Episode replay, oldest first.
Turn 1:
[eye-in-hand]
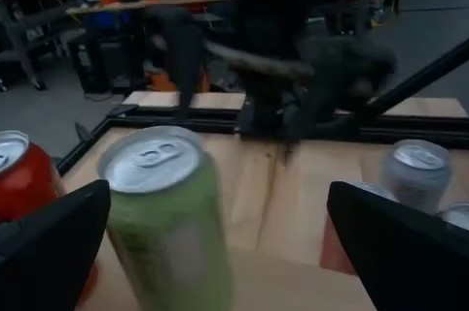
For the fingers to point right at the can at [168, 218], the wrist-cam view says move down.
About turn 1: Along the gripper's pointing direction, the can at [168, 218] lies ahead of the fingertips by 2.0 centimeters.
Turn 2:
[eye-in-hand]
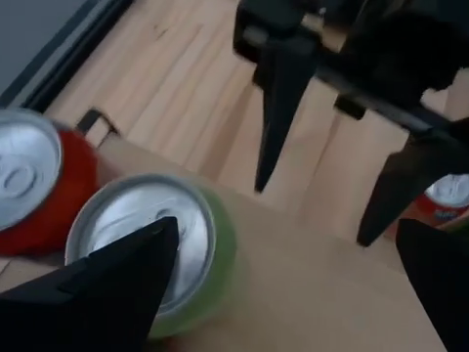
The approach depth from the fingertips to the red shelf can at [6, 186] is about 1.6 centimeters.
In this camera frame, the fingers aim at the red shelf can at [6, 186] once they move up.
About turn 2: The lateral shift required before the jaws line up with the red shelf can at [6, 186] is 10.9 centimeters left.
